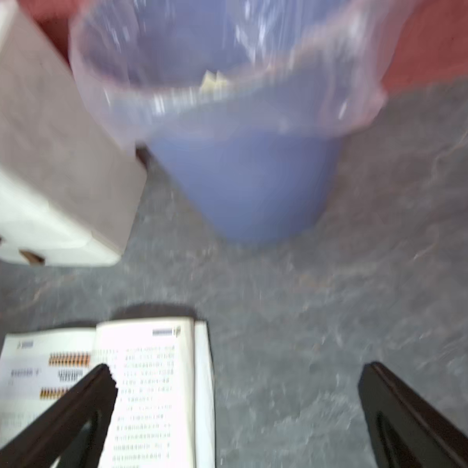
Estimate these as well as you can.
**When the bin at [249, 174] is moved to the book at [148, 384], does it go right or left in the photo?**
Left

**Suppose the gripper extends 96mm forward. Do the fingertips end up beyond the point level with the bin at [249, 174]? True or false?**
False

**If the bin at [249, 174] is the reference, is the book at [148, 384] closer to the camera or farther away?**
Farther

